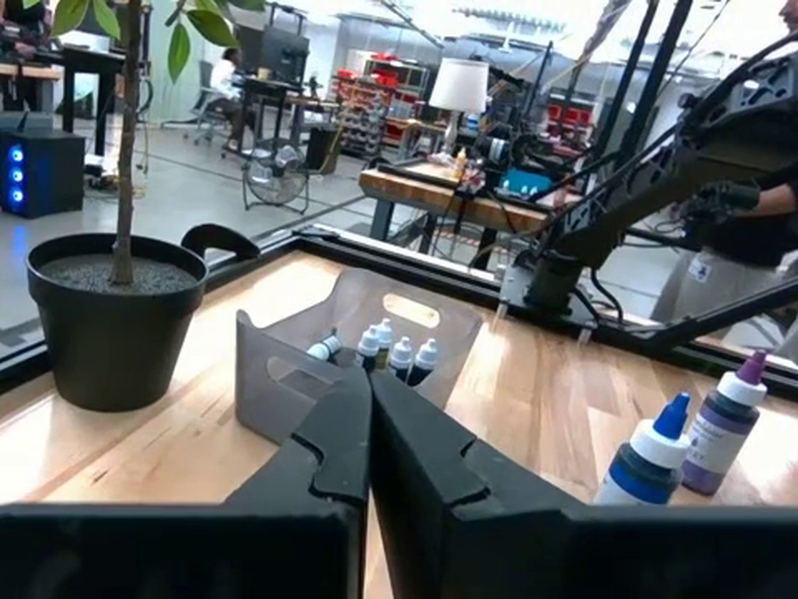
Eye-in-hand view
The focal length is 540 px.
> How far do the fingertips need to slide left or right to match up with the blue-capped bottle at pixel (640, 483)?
17 cm right.
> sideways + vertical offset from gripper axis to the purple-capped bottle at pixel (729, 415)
30 cm right, 16 cm down.
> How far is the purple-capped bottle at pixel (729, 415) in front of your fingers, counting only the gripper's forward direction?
~26 cm.
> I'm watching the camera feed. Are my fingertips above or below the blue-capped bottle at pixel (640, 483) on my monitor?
Above.
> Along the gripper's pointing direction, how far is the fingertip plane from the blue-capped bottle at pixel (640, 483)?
~16 cm.
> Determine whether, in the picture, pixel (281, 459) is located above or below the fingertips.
Below.
